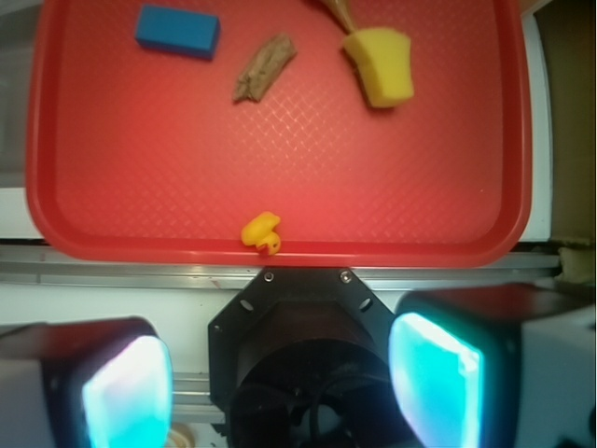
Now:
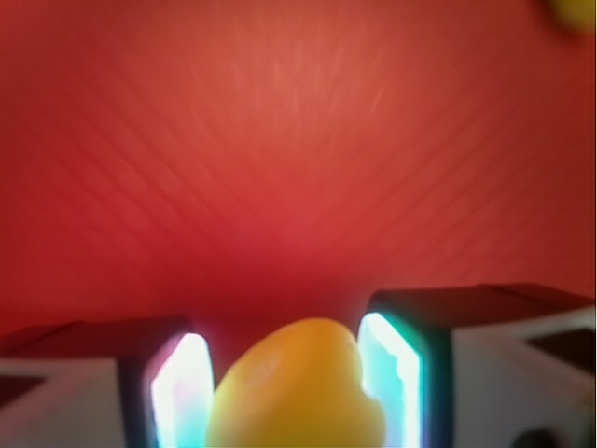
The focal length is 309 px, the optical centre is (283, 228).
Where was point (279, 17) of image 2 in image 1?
[258, 116]
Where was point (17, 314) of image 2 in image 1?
[141, 235]
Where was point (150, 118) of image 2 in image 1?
[209, 152]
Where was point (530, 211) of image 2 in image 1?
[369, 189]
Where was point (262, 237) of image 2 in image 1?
[252, 200]
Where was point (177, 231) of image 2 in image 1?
[217, 197]
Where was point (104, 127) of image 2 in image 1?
[191, 155]
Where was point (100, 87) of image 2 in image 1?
[190, 140]
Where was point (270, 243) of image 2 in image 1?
[255, 202]
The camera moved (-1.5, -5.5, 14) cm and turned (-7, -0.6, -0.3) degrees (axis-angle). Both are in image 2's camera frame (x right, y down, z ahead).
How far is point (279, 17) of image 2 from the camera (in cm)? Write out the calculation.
Match in image 1: (258, 116)
Lens distortion: too large to triangulate
Depth by eye ≈ 8.5 cm
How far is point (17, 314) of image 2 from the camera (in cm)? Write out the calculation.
Match in image 1: (141, 235)
Lens distortion: too large to triangulate
Depth by eye ≈ 10.1 cm
